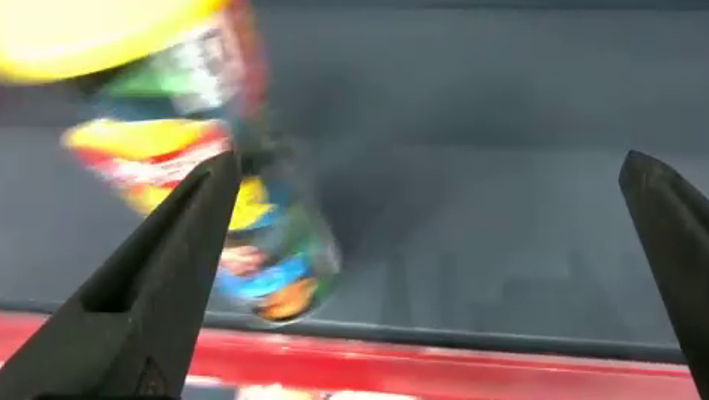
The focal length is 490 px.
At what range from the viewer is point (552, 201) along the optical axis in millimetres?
312

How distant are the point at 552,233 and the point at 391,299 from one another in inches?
4.24

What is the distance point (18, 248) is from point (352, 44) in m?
0.280

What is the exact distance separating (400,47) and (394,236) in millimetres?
183

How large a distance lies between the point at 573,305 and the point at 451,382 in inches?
3.16

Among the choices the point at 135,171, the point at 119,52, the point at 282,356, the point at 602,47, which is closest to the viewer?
the point at 119,52

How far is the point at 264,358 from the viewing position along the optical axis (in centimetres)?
27.7

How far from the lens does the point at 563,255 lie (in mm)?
289

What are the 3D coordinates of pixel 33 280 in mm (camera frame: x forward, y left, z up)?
(316, 192, -48)

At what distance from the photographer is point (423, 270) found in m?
0.292

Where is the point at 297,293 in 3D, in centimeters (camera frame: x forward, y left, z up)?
(26.2, 2.8, -4.9)

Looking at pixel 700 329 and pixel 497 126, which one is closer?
pixel 700 329

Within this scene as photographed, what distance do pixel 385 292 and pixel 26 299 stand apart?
8.34 inches

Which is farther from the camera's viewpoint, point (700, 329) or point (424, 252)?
point (424, 252)

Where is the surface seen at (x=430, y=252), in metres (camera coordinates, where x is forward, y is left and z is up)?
(0.299, -0.047, -0.032)

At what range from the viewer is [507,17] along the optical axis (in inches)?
16.50

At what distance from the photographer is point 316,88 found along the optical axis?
0.392m

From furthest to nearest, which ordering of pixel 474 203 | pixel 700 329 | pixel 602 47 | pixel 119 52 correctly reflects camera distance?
pixel 602 47 > pixel 474 203 > pixel 119 52 > pixel 700 329

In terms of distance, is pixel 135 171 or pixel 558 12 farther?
pixel 558 12

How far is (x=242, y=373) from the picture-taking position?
10.93 inches

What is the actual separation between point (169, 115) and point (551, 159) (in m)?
0.263

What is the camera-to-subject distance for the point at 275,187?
20.2 cm

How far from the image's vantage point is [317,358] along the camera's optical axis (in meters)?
0.274
